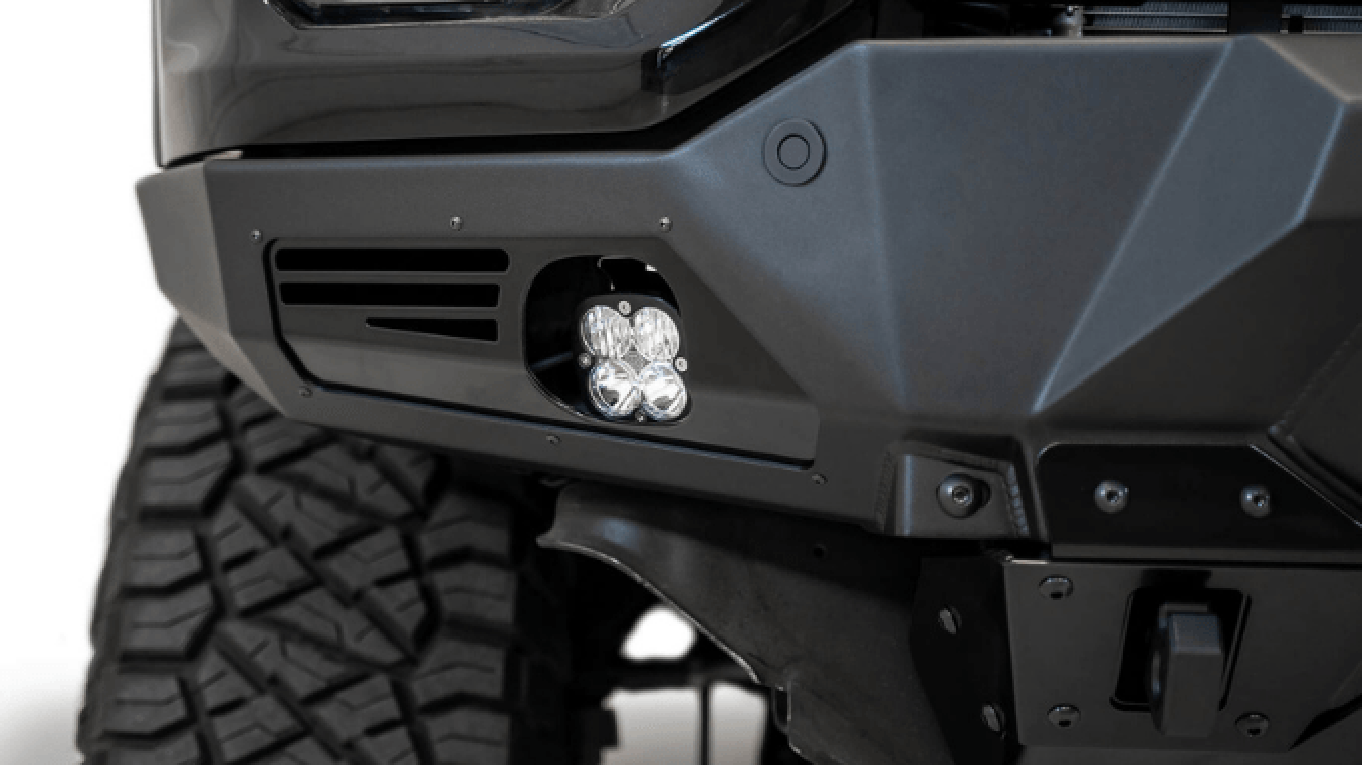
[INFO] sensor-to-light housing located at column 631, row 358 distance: 1.55 meters.
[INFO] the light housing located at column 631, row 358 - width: 0.07 meters.
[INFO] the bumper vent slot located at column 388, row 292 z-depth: 1.60 meters.
